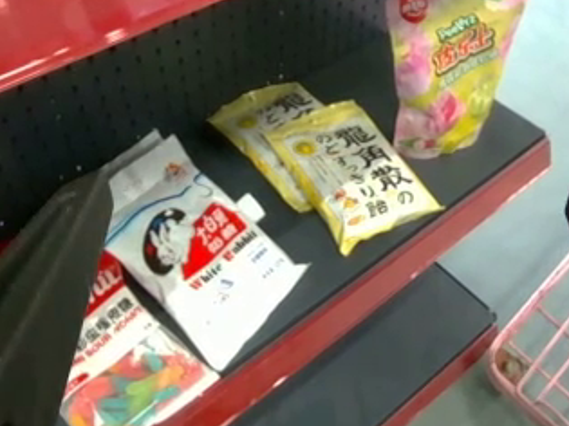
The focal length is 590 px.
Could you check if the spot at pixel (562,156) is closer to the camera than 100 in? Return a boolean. True
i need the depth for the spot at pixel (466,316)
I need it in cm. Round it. About 102 cm
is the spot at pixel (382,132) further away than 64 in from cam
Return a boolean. False
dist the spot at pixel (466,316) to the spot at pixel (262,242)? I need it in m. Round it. About 0.56 m
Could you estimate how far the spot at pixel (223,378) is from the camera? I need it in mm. About 546 mm
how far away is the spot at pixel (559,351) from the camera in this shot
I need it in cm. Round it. About 107 cm
